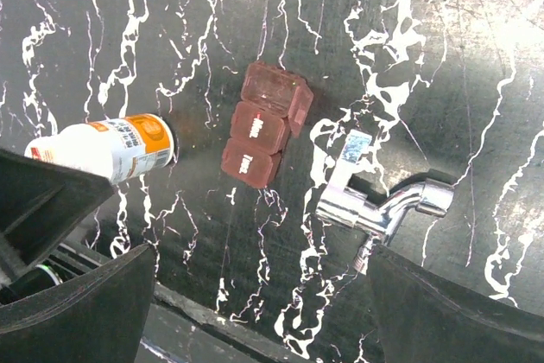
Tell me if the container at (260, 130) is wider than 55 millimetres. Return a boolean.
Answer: False
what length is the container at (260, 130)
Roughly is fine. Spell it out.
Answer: Forty-four millimetres.
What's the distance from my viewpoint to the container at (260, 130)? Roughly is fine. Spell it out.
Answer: Two hundred sixty-seven millimetres.
